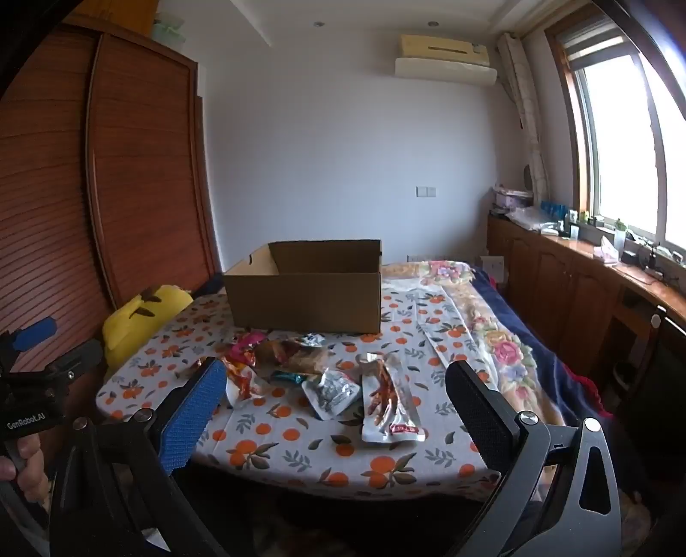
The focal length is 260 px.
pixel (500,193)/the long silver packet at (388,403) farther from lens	Pixel (500,193)
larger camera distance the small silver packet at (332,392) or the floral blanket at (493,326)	The floral blanket
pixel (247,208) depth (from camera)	225cm
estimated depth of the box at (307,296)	47cm
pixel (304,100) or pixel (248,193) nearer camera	Pixel (304,100)
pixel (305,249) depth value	68cm
